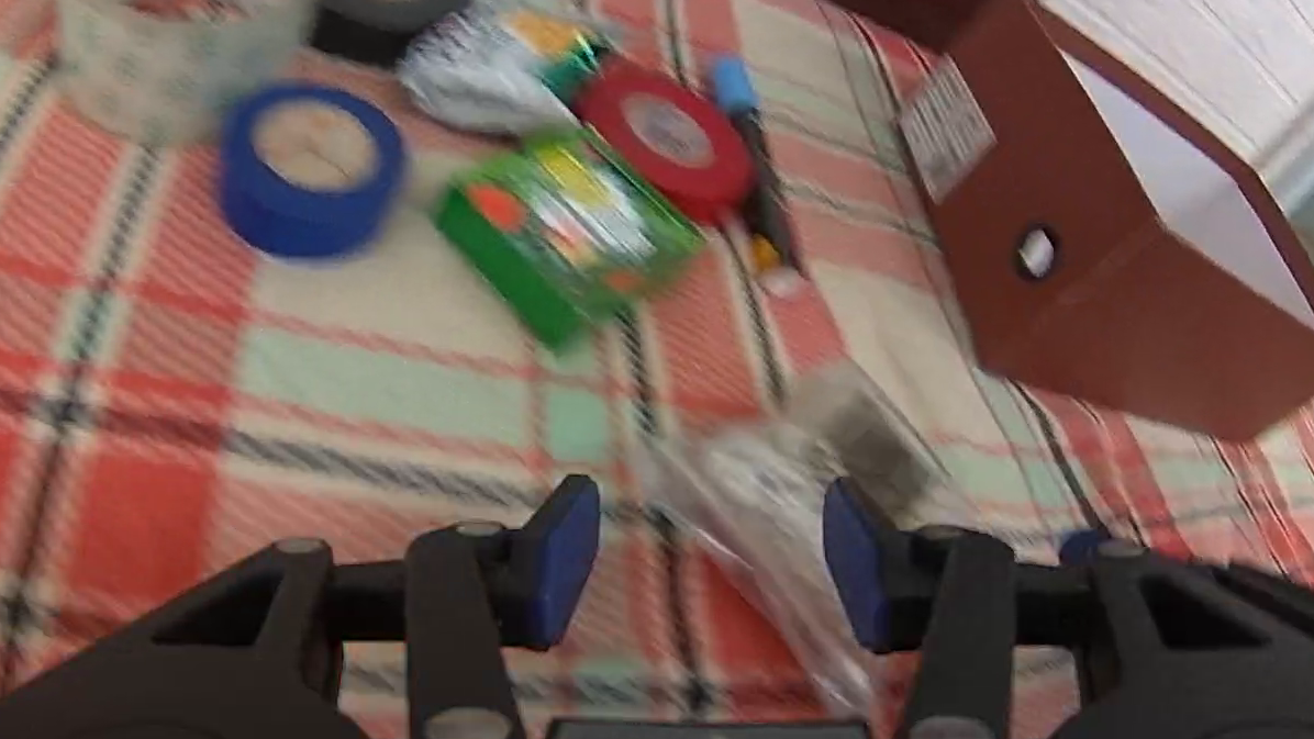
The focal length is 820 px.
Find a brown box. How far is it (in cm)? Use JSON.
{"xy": [1122, 265], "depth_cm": 29.2}
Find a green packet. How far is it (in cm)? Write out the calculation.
Pixel: (554, 220)
Opposite edges: (502, 154), (632, 299)
Size in the image = sqrt((632 - 502)**2 + (299 - 154)**2) = 195 px
Actual size ~ 5.8 cm
Depth = focal length * actual size / size in the image = 820 * 5.8 / 195 = 24.4 cm
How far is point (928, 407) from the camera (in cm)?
30.0
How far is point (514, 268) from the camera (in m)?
0.223
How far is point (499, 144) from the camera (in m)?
0.271
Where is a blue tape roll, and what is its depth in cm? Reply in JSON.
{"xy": [286, 220], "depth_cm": 19.1}
